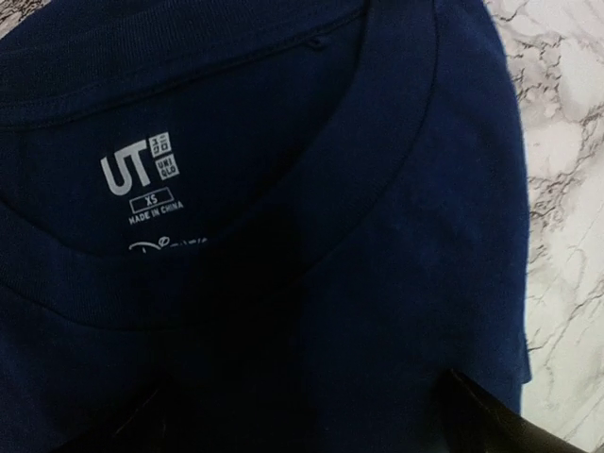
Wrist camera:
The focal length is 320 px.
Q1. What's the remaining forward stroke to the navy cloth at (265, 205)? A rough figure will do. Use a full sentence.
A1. Moving straight along its axis, the tool tip reaches the level of the navy cloth at (265, 205) after 16 mm.

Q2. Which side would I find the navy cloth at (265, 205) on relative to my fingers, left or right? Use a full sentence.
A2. The navy cloth at (265, 205) is positioned to the gripper's left.

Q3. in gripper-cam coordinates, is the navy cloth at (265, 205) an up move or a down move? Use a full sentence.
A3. Judging by the wrist camera, the tool tip reaches alignment with the navy cloth at (265, 205) by moving up.

